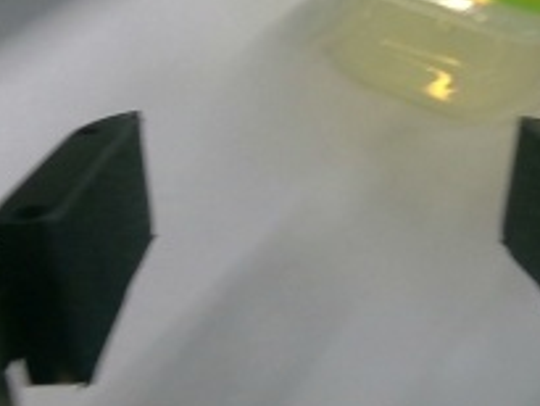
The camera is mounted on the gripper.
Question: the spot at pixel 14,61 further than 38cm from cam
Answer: no

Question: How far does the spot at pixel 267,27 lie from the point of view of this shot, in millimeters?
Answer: 176mm

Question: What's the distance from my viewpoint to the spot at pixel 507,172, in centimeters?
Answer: 15.3cm

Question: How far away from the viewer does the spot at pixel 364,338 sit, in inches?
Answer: 5.3in

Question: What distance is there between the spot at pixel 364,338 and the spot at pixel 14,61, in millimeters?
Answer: 129mm

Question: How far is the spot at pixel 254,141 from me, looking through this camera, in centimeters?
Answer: 15.9cm

